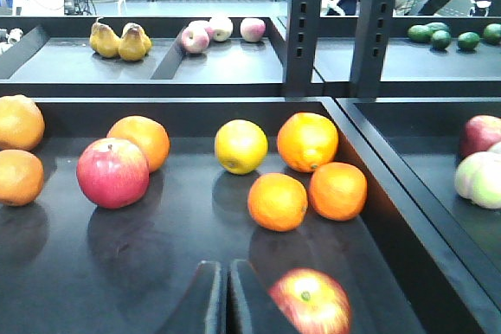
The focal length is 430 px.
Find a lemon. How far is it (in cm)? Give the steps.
Position in the image: (240, 139)
Edge pixels: (241, 119), (241, 174)
Span in pixels = 174 - 119 = 55 px
Physical span ≈ 8.4 cm
Distance from the camera = focal length × physical span / span in pixels = 430 × 8.4 / 55 = 65.7 cm
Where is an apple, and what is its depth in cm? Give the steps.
Position in the image: (112, 169)
Edge pixels: (76, 173), (148, 173)
Span in pixels = 148 - 76 = 72 px
Physical span ≈ 9.1 cm
Distance from the camera = focal length × physical span / span in pixels = 430 × 9.1 / 72 = 54.3 cm
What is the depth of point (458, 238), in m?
0.439
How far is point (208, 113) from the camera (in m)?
0.755
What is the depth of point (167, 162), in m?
0.705
